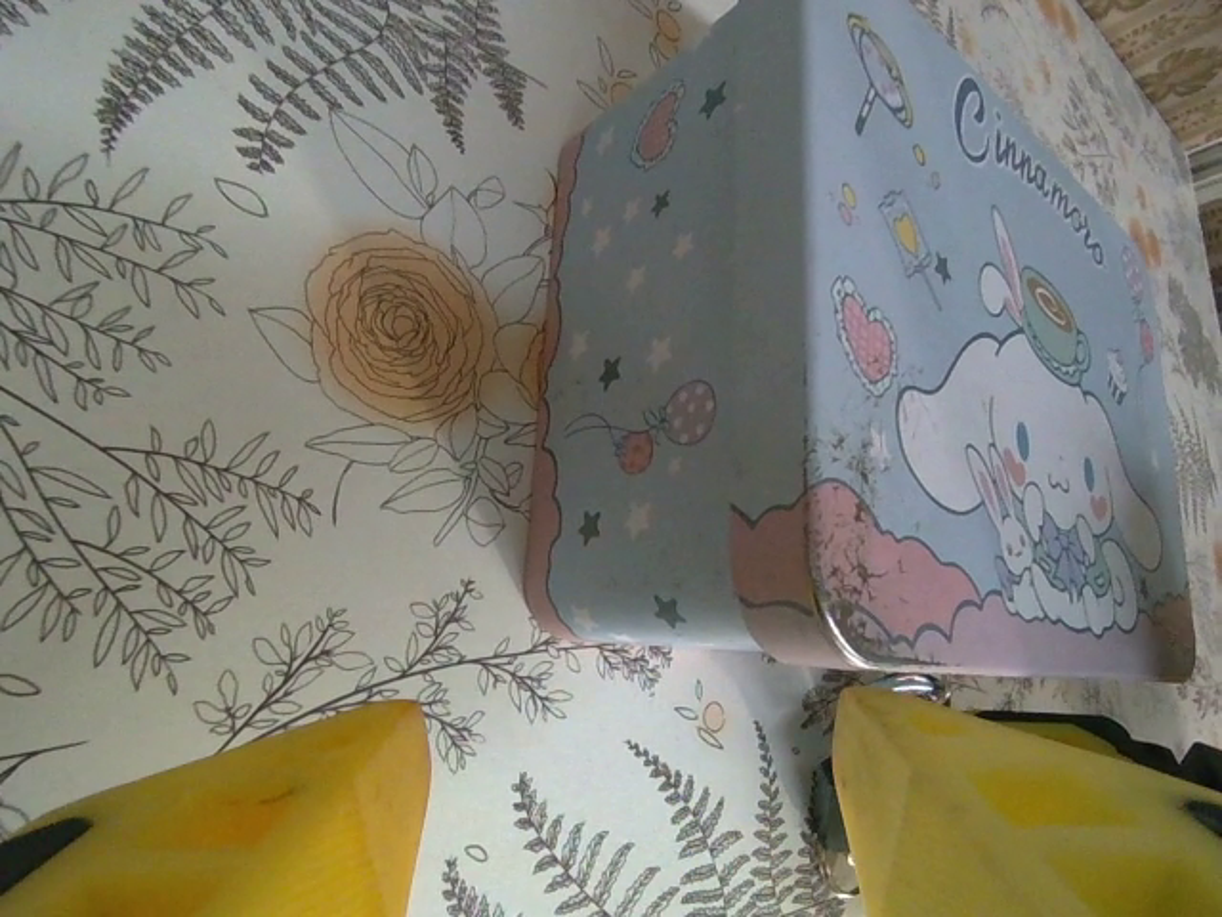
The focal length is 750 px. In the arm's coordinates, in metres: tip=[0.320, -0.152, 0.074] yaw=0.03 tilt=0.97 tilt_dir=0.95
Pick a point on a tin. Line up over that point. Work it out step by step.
Tin: pixel (841, 344)
Spot straight below the gripper: (423, 712)
Offset right in the picture ≈ 0.028 m
Offset up in the picture ≈ 0.054 m
Picture right, in the arm's axes = (cos(yaw), sin(yaw)) = (cos(0.03), sin(0.03)) = (1.000, 0.030)
Picture up, in the arm's axes = (-sin(yaw), cos(yaw)) = (-0.030, 1.000)
Move = offset right × picture right + offset up × picture up = 0.028 × (1.000, 0.030) + 0.054 × (-0.030, 1.000) = (0.026, 0.055) m
Target = tip + move = (0.320, -0.152) + (0.026, 0.055) = (0.346, -0.097) m
Distance to move = √(0.026² + 0.055²) = 0.061 m
Lined up before the move (within 0.02 m)? 0.061 ≥ 0.02, so no
